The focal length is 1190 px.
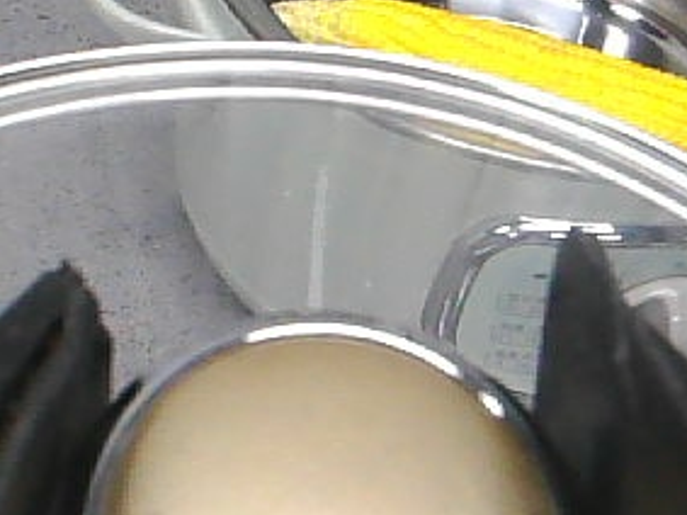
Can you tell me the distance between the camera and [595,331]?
11.3cm

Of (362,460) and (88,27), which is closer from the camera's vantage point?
(362,460)

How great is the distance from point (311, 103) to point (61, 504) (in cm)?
11.5

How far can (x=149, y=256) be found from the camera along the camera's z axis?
451mm

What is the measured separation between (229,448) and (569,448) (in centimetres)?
3.3

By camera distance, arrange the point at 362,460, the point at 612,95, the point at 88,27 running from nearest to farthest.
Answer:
the point at 362,460, the point at 612,95, the point at 88,27

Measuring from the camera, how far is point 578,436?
0.368 feet

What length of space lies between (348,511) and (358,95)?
0.118 meters

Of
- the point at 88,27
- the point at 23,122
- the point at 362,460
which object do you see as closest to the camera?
the point at 362,460

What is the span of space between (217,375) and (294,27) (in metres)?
0.319

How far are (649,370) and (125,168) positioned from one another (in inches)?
15.58

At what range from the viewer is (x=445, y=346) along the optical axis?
109 millimetres

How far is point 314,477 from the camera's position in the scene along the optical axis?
0.326ft

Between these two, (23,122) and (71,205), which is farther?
(71,205)

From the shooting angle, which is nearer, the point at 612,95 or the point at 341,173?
the point at 341,173

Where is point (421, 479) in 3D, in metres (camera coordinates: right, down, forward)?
(0.006, 0.018, 0.100)

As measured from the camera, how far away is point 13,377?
0.098 m

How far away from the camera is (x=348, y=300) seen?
36.4 centimetres

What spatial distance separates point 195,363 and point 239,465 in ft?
0.036

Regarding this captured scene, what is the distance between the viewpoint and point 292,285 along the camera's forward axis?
37.9 cm

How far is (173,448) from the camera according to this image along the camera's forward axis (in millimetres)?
100

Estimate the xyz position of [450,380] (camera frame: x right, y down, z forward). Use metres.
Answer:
(0.009, 0.011, 0.106)

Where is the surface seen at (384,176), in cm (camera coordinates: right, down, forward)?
(1.1, -2.2, 31.6)
